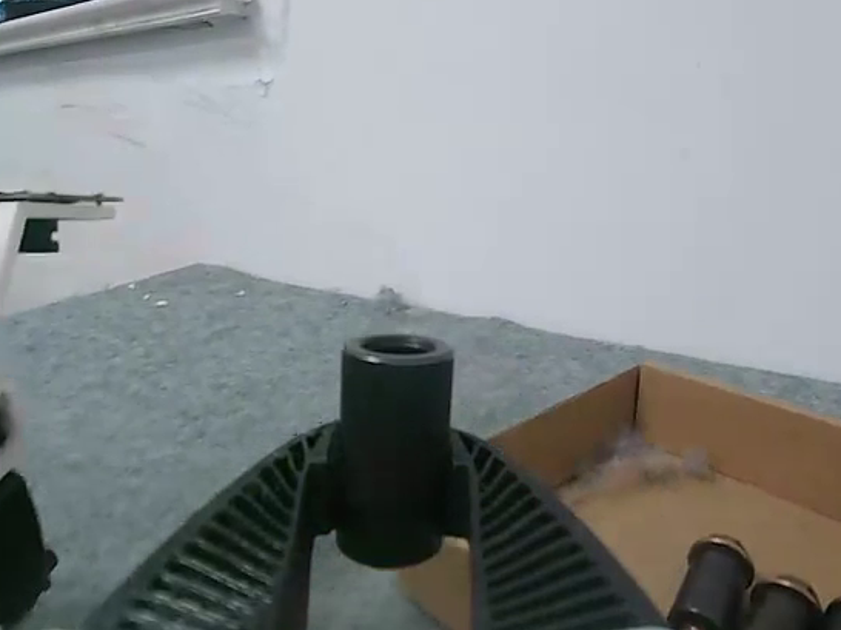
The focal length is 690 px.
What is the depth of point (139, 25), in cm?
70.7
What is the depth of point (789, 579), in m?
0.217
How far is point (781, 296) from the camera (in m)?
0.438
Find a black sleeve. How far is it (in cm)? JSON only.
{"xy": [398, 401], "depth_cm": 11.1}
